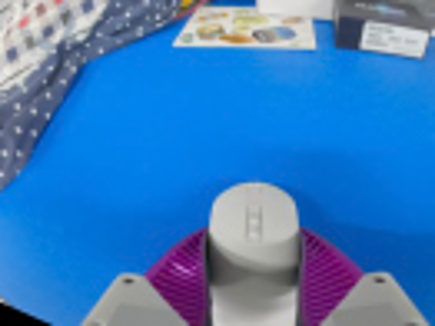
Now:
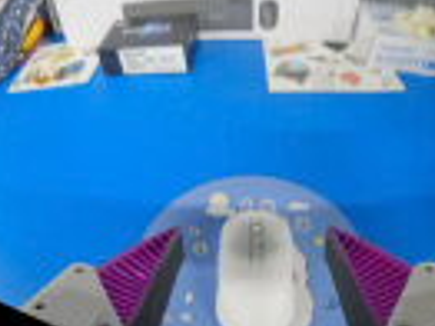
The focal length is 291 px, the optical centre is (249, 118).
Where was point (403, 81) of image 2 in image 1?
out of view
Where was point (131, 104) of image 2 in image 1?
[387, 80]
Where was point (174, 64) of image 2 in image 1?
[414, 49]
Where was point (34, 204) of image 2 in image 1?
[319, 185]
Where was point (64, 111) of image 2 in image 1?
[303, 76]
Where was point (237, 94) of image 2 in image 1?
out of view
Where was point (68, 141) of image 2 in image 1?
[333, 109]
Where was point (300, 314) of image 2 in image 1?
out of view
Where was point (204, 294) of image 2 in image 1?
out of view
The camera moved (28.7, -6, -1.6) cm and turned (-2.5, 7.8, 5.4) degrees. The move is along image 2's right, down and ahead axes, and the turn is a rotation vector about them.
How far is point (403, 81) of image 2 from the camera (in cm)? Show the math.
Match in image 1: out of view, so can't triangulate
Estimated depth ~ 41.2 cm
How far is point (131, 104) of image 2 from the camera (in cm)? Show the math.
Match in image 1: (387, 80)
Lens distortion: too large to triangulate
Estimated depth ~ 37.7 cm
